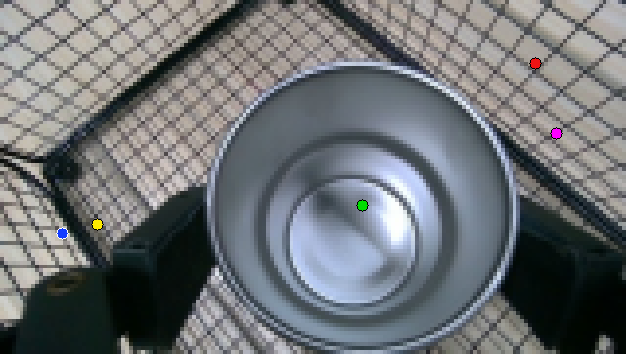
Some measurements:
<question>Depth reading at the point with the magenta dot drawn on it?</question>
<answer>6.8 inches</answer>
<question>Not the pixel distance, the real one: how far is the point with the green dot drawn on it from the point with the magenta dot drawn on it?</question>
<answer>5.4 inches</answer>
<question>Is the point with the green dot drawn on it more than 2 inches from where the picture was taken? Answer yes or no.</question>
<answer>yes</answer>
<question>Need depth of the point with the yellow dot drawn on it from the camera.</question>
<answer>7.2 inches</answer>
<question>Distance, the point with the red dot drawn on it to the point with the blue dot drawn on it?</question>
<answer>11.5 inches</answer>
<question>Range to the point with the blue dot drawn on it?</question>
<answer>7.3 inches</answer>
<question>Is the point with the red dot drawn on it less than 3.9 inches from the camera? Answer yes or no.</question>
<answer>no</answer>
